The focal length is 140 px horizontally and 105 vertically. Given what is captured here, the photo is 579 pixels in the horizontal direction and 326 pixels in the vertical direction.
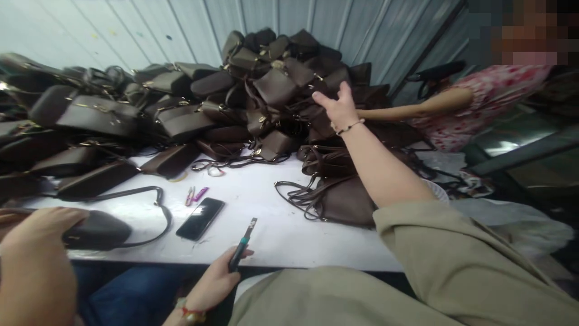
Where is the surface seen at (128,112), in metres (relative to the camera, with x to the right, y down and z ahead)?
(-0.655, -0.289, 0.609)

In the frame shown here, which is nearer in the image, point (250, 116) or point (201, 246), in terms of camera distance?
point (201, 246)

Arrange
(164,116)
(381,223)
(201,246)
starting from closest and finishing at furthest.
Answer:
1. (381,223)
2. (201,246)
3. (164,116)

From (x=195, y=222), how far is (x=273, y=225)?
0.254 metres

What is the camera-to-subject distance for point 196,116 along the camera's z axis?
0.681m

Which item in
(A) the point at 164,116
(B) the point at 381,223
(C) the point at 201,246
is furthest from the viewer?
(A) the point at 164,116

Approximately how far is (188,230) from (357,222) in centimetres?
52.3

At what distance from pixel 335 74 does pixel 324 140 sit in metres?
0.469

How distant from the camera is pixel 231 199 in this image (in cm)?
54.0

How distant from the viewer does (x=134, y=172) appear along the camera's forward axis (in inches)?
23.76

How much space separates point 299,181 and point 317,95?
1.368ft

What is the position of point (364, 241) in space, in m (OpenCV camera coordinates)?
(0.226, 0.287, 0.397)

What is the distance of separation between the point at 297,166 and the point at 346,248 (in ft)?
1.331

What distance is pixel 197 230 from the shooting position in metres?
0.447

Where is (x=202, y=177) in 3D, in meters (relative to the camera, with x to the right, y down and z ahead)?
(-0.343, 0.078, 0.614)

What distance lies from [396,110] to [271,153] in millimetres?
569

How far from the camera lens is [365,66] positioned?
2.918 ft

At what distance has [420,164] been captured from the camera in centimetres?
58.3

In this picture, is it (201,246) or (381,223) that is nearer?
(381,223)

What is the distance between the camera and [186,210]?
1.654ft

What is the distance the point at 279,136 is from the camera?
2.032ft

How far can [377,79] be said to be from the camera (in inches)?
48.20
